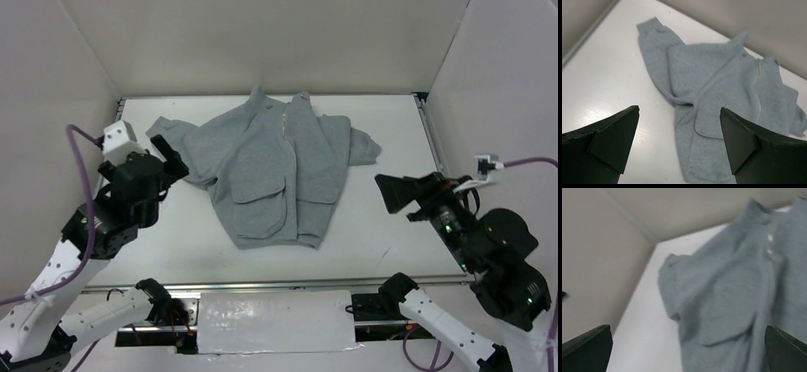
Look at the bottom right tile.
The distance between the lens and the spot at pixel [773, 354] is 13 cm.
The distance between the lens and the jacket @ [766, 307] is 56 cm.
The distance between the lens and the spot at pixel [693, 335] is 68 cm.
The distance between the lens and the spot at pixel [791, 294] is 55 cm.
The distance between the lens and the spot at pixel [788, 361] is 11 cm.
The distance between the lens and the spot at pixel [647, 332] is 84 cm.
